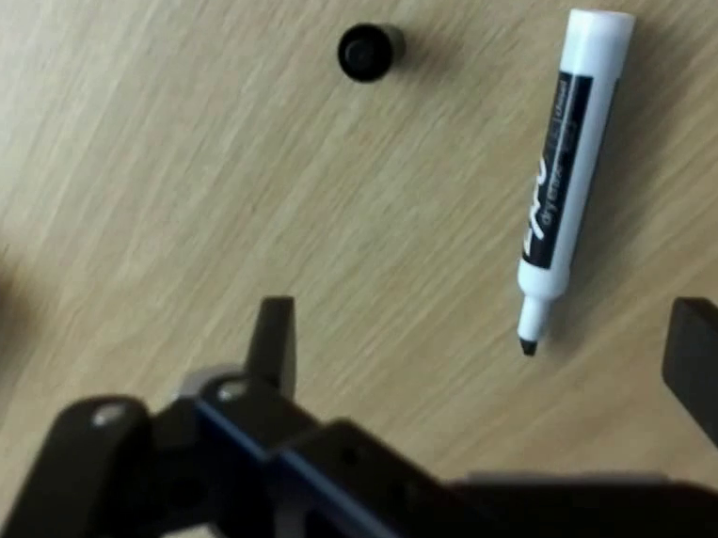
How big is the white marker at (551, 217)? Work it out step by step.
True size ≈ 11.2 cm
Edge pixels: (520, 344), (604, 11)
Apparent size = √((604 − 520)² + (344 − 11)²) = 343 px
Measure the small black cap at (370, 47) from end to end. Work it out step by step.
True size ≈ 2.0 cm
Edge pixels: (345, 73), (391, 27)
Apparent size = √((391 − 345)² + (73 − 27)²) = 65 px
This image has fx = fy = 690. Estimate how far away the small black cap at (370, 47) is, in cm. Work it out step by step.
Distance = focal length × true size / apparent size = 690 × 2.0 / 65 = 21.2 cm
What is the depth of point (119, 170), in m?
0.289
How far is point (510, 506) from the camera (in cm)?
9.0
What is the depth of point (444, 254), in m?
0.254
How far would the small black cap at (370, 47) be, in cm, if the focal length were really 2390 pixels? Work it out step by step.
Distance = focal length × true size / apparent size = 2390 × 2.0 / 65 = 73.5 cm
